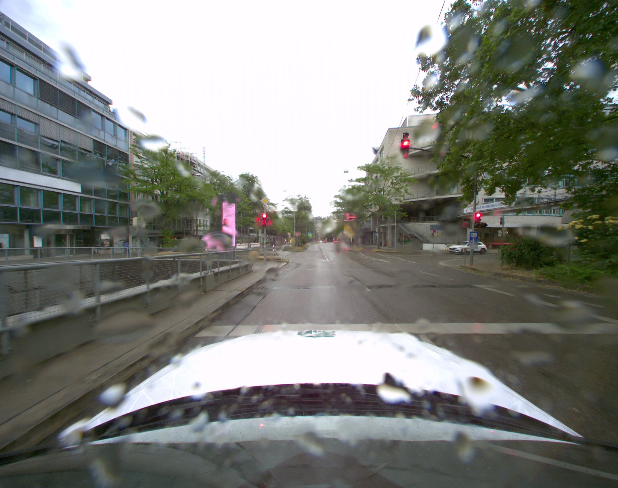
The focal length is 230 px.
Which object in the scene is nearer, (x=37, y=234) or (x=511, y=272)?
(x=511, y=272)

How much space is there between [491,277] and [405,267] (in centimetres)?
497

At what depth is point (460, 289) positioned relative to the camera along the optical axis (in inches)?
289

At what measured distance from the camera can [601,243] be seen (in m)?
7.23

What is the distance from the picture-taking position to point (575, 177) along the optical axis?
15517mm

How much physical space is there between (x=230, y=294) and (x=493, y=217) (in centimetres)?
4063

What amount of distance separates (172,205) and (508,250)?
33.9 m

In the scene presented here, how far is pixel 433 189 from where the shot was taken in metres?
41.9

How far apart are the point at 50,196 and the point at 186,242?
13.4 metres

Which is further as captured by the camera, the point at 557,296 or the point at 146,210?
the point at 146,210

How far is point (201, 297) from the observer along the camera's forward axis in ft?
19.7

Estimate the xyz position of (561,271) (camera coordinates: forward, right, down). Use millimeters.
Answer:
(7893, 8469, 992)

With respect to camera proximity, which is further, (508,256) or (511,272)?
(508,256)

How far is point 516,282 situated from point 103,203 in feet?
129

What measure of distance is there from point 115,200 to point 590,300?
37.4m

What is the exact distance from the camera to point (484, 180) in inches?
576

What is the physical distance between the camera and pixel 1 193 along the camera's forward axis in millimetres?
19623

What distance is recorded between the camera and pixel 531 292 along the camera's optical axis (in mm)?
6949

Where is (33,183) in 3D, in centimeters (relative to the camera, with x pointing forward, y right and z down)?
(1904, -2303, -477)

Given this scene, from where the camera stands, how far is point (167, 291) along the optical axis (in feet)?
16.4

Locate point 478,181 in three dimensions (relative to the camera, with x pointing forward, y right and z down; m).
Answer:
(14.75, 10.52, -3.87)

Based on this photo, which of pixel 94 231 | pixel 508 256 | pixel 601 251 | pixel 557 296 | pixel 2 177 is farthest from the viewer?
pixel 94 231

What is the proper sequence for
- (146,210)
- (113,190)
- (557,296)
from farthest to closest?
(146,210) > (113,190) > (557,296)
